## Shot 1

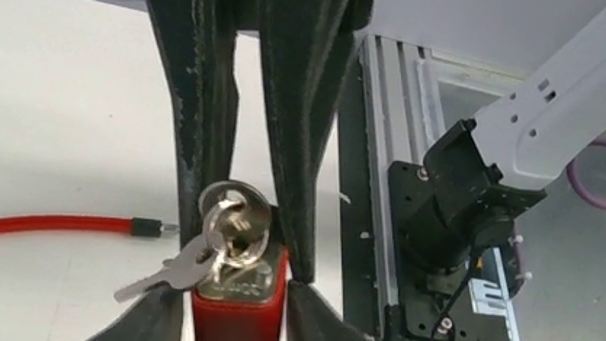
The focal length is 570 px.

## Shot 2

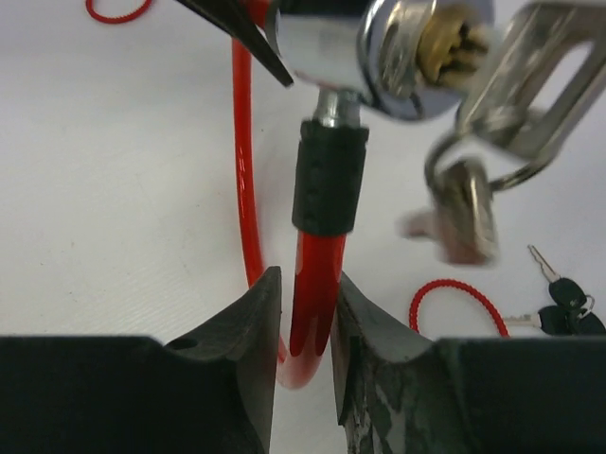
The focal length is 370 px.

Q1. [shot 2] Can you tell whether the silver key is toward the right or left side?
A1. right

